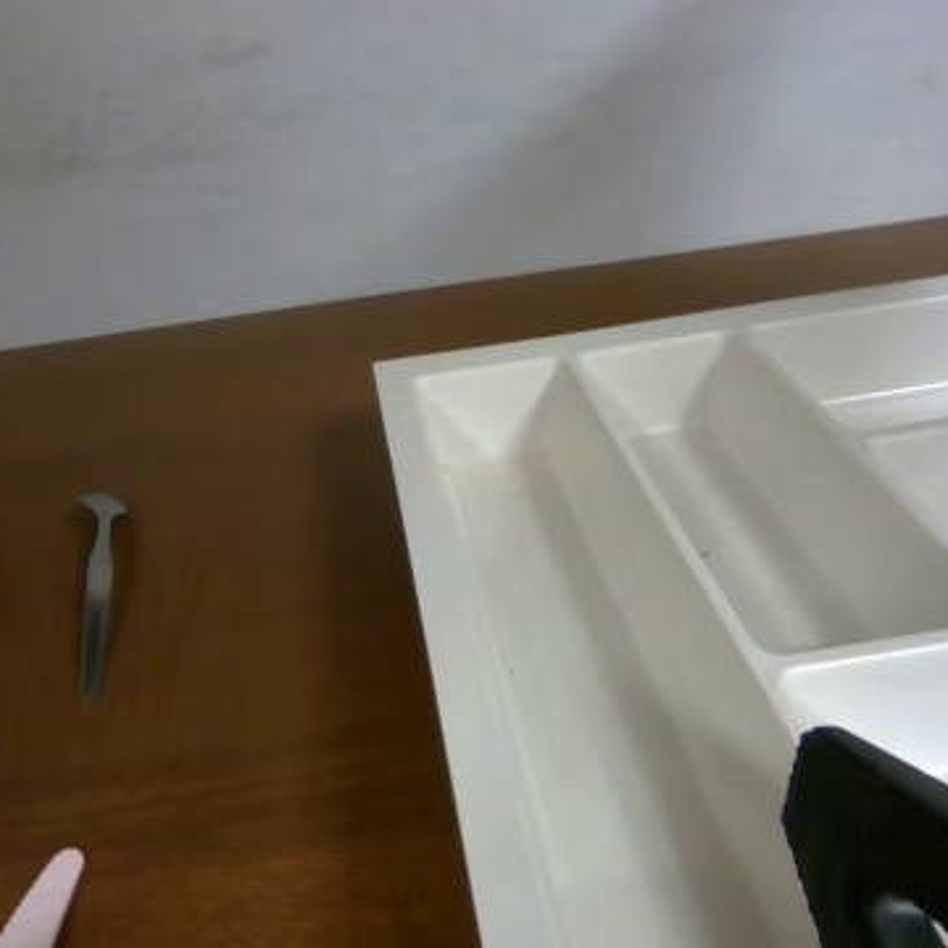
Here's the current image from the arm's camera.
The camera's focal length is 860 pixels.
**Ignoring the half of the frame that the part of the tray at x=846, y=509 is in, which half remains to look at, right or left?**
left

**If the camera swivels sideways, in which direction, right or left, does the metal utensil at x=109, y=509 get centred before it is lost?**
left

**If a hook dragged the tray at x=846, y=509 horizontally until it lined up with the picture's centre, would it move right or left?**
left

